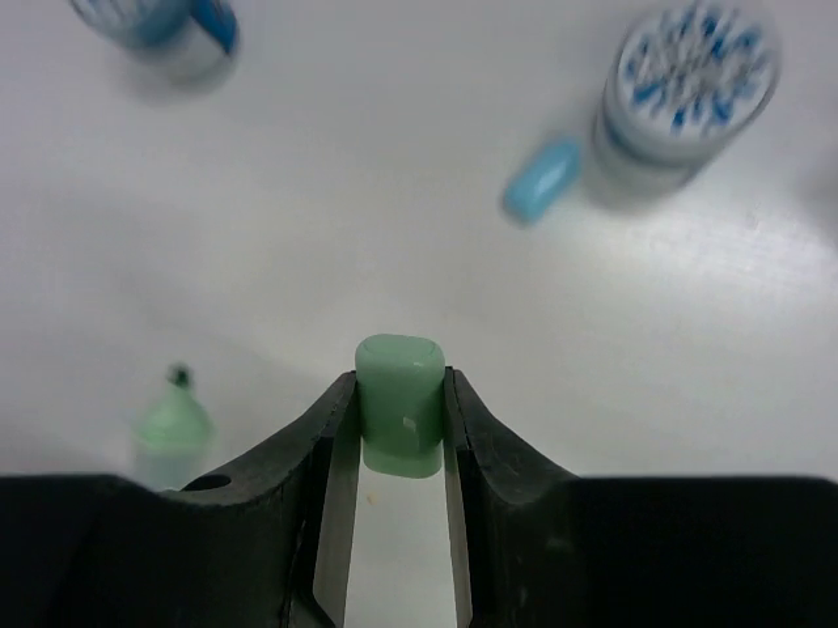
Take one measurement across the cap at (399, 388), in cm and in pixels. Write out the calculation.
Real span ≈ 3.9 cm
Edge pixels: (396, 475), (401, 335)
Span in the image = √((401 - 396)² + (475 - 335)²) = 140 px
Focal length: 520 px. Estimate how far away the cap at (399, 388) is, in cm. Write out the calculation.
Distance from the camera = focal length · real span / span in the image = 520 · 3.9 / 140 = 14.5 cm
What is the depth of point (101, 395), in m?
0.341
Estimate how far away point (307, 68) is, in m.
0.315
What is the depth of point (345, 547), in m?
0.109
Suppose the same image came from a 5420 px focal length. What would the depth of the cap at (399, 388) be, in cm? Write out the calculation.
Distance from the camera = focal length · real span / span in the image = 5420 · 3.9 / 140 = 151.0 cm
